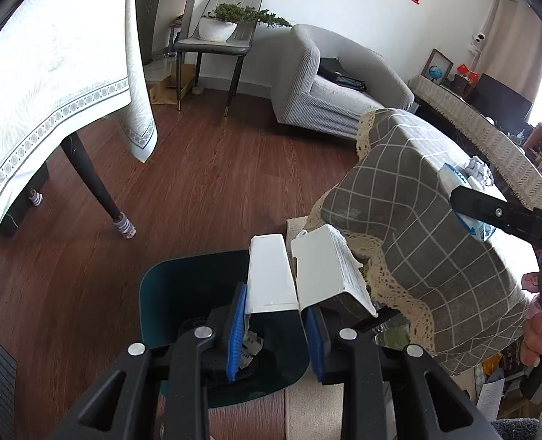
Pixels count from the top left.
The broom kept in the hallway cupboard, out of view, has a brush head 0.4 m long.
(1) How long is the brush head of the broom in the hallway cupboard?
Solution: 0.4 m
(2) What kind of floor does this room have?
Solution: Dark reddish-brown wood-look flooring
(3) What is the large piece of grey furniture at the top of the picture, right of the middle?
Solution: An armchair
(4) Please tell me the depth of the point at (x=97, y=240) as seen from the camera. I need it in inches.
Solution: 22.3 in.
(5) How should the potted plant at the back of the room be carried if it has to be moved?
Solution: Upright, holding the pot
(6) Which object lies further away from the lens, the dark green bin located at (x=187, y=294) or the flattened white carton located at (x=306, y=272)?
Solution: The dark green bin.
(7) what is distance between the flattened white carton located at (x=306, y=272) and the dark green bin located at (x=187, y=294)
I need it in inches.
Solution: 14.5 in.
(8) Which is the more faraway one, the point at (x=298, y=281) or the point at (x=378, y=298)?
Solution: The point at (x=378, y=298).
